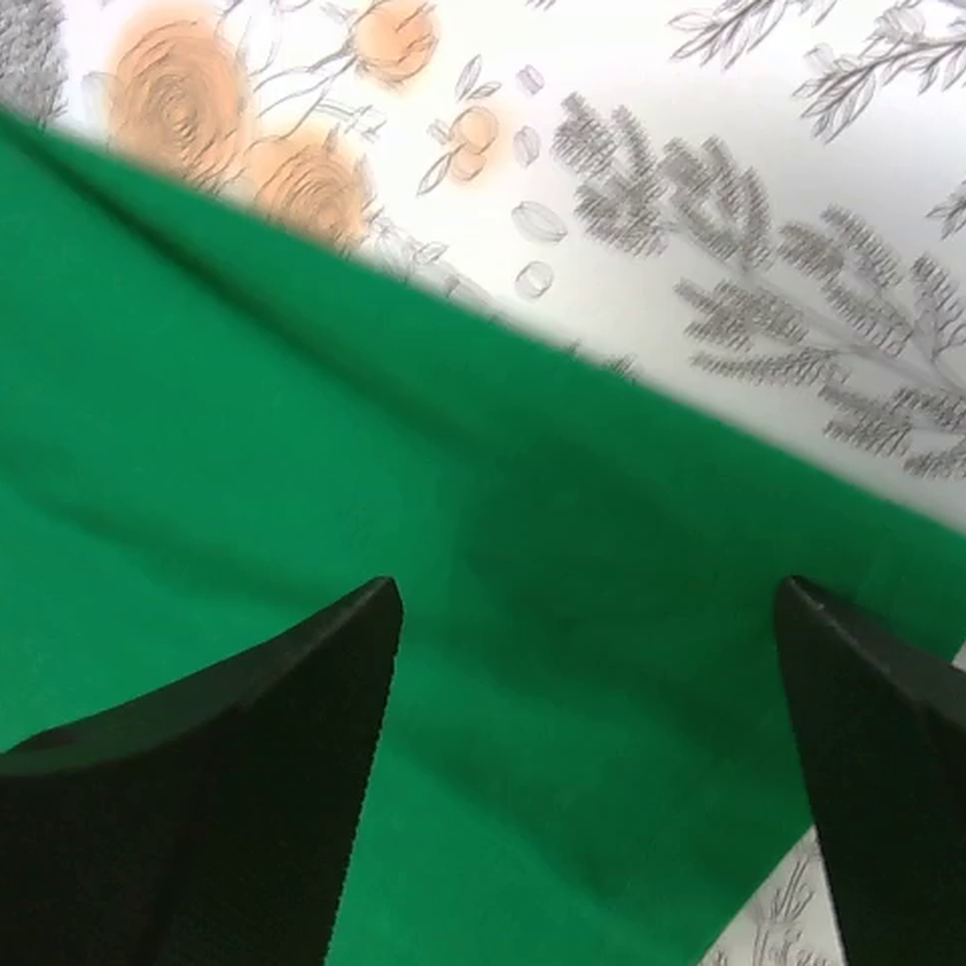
Left or right: which way must the jaws travel to line up with the green fabric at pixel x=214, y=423? Use a full sentence.
Horizontally, the green fabric is offset from the gripper to the left.
Tell me the along-axis distance from the gripper's tips to the green fabric. Use a full sentence.
The approach-axis offset between the TCP and the green fabric is 0.052 m.
